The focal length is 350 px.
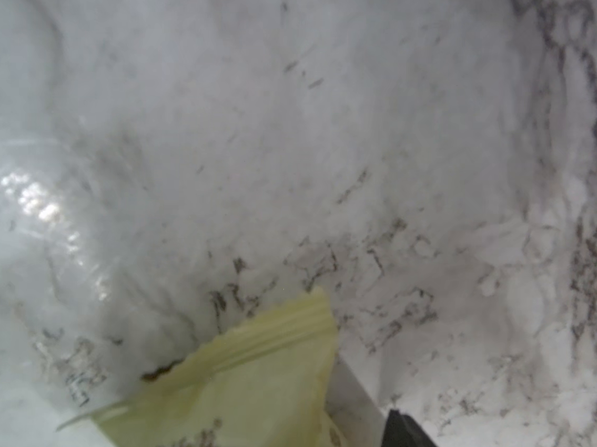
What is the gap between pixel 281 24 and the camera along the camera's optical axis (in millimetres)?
70

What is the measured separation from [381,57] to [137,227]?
0.062 m

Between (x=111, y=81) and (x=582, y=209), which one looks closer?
(x=111, y=81)

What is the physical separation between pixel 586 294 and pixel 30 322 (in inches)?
5.77

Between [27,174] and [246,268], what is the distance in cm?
4.9

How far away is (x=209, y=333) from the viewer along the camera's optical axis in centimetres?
8.6

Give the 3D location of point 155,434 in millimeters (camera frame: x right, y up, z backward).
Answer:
(-29, -40, -68)

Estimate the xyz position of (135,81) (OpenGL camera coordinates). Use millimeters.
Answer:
(-32, 26, -67)

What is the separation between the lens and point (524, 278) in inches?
3.97

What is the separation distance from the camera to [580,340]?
0.112 metres

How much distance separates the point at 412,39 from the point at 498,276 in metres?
0.062

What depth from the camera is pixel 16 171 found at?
0.219 feet

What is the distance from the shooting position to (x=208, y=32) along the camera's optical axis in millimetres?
68

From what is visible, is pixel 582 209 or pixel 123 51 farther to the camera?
pixel 582 209

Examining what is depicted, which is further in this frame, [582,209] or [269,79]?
[582,209]

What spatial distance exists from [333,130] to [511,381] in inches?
3.62

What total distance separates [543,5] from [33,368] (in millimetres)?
138

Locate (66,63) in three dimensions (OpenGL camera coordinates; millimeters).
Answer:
(-44, 28, -64)

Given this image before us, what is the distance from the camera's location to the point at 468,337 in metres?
0.103

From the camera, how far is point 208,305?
8.4cm

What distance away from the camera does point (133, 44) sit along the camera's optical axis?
6.5 cm
